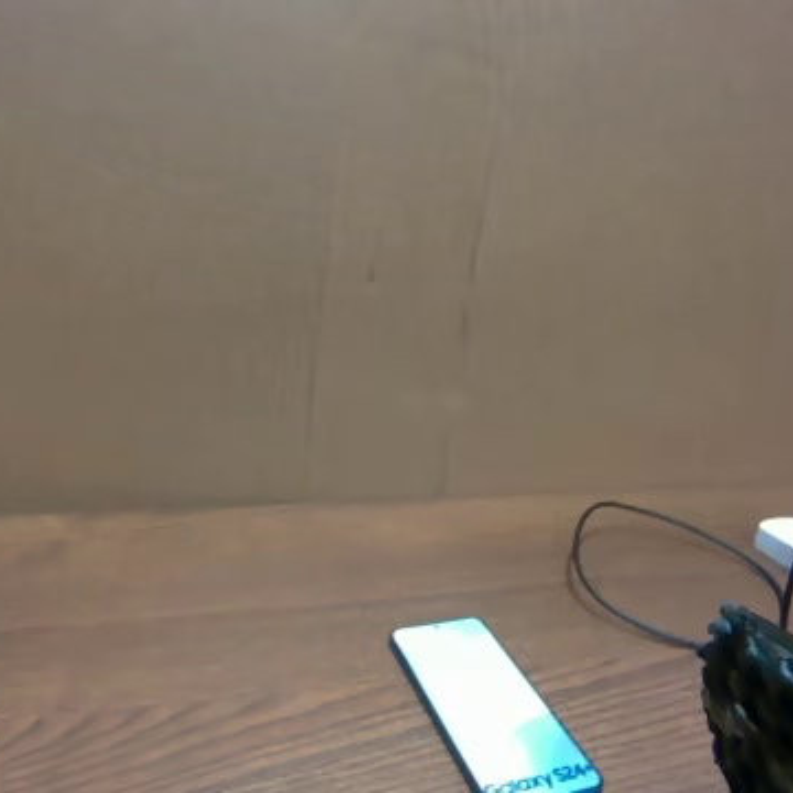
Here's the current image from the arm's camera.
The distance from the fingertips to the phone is three hundred ninety-five millimetres.
